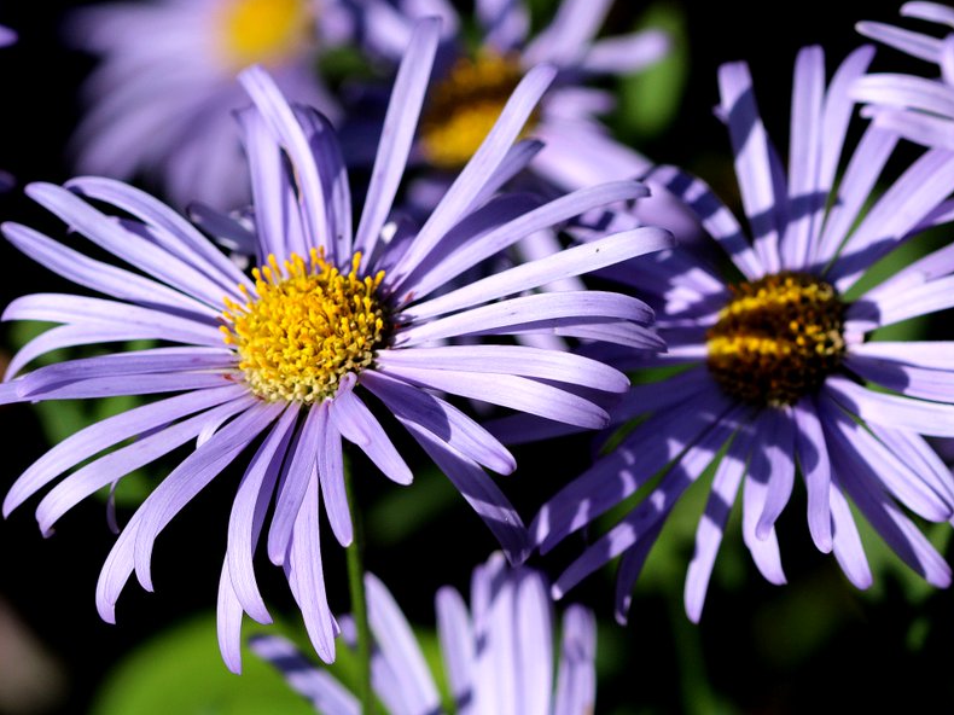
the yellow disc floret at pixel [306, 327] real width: 11 mm
